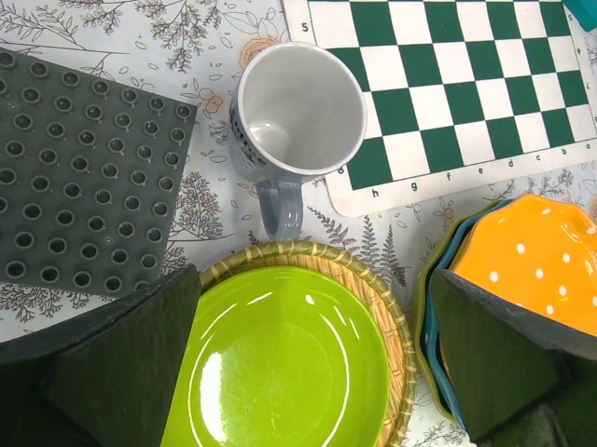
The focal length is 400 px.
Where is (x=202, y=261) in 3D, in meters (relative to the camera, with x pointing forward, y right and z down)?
(0.261, -0.061, 0.024)

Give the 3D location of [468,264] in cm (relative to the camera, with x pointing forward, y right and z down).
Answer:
(26.5, 11.5, 2.8)

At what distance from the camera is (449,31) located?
350 mm

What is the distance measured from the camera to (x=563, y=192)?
37.7 cm

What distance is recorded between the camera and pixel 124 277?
0.774 ft

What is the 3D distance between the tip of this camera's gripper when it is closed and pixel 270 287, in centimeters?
10.0

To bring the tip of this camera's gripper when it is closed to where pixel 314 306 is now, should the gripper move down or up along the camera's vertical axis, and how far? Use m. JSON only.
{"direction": "down", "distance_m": 0.034}

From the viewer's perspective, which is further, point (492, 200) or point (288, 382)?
point (492, 200)

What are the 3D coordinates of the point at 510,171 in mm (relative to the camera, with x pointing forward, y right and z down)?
(355, 193, -47)

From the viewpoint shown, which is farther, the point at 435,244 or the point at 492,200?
the point at 492,200

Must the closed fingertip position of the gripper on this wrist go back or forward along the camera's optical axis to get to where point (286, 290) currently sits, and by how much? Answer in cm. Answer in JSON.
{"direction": "forward", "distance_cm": 10.1}

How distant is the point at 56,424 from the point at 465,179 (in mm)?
332

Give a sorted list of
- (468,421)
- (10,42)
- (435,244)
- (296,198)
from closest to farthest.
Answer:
(468,421), (296,198), (10,42), (435,244)

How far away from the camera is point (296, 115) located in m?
0.266

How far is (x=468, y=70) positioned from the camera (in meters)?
0.353

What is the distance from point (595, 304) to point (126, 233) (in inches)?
14.02

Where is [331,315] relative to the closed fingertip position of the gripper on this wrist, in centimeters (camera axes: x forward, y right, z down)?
(11.4, 1.7, 4.0)

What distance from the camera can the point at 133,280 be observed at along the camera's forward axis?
23.7 centimetres

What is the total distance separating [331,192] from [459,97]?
0.155 meters

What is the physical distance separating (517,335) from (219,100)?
0.244 metres

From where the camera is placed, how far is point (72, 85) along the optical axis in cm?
23.7

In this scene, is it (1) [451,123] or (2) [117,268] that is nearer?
(2) [117,268]

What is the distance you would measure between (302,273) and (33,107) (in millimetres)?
181

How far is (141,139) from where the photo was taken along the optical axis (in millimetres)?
249

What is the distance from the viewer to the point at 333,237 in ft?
0.959

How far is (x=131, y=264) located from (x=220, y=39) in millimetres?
164

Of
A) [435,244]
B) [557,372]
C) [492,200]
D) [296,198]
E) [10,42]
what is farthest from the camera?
[492,200]
